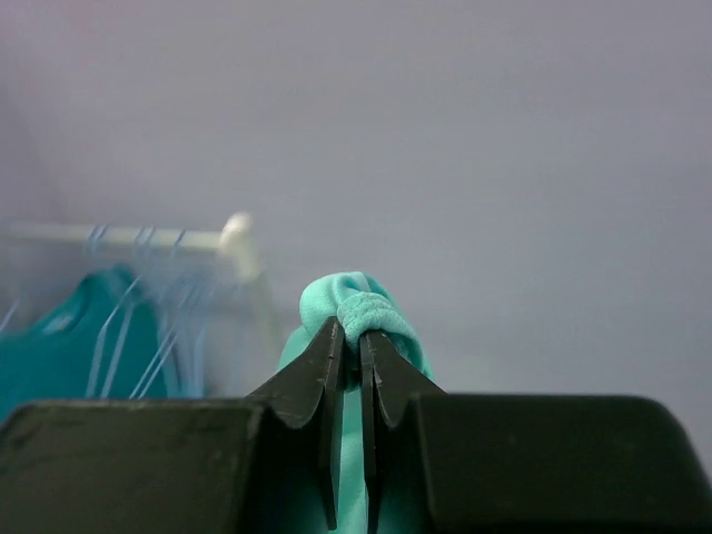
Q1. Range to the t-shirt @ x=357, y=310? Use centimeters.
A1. 14.5

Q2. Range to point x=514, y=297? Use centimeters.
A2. 57.2

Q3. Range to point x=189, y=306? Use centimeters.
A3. 81.3

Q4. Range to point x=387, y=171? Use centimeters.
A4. 55.1

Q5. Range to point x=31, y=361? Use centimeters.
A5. 64.4

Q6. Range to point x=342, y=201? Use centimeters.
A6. 60.3

